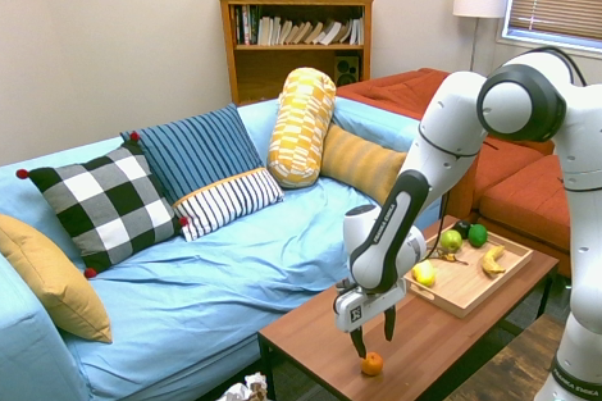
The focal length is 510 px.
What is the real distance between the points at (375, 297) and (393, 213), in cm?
29.7
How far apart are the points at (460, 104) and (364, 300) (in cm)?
47.5
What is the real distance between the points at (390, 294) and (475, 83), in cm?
52.0
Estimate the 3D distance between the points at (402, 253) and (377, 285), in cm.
8.0
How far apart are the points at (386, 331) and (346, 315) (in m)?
0.176
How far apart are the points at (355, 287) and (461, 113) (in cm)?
44.3
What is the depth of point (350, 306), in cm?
108.0
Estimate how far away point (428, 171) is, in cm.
85.0
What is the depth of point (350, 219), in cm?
103.6
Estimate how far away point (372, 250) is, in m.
0.929
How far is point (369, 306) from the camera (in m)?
1.123
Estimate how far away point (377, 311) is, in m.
1.145
